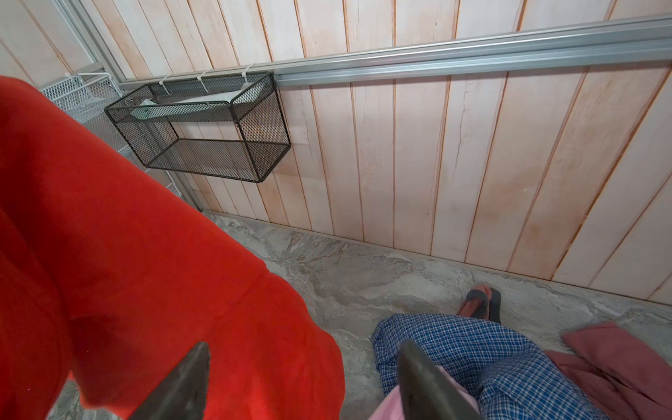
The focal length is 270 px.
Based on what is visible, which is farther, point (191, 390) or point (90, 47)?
point (90, 47)

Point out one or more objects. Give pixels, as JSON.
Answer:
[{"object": "cloth", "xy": [83, 258]}, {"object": "black mesh basket", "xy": [204, 130]}]

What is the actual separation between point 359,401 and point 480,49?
1.580ft

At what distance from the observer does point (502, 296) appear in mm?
514

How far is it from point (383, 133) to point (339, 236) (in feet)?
0.962

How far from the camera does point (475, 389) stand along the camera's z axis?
14.79 inches

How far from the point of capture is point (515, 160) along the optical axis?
433mm

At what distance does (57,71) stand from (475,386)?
911 mm

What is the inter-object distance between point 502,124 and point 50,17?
0.846m

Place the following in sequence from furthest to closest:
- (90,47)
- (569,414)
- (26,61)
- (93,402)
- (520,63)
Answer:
(90,47) → (26,61) → (520,63) → (569,414) → (93,402)

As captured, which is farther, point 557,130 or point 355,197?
point 355,197

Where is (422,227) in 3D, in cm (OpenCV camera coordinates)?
(17.3, 3.3, 57.6)

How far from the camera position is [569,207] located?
45.2cm

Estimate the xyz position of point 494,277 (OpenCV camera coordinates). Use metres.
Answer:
(0.289, 0.117, 0.540)

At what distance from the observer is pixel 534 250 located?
52.1 cm

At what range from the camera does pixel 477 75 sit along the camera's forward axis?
377mm

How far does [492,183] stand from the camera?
46.7 centimetres

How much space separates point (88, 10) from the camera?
1.621 ft
